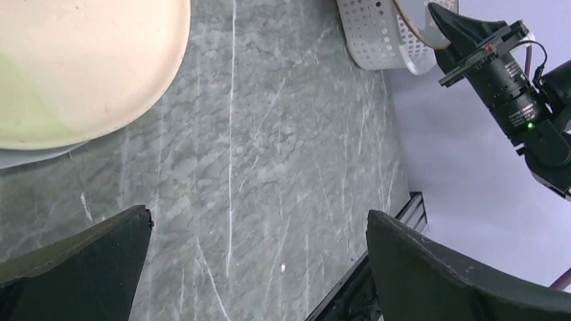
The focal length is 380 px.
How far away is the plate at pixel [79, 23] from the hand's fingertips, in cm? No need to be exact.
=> 14 cm
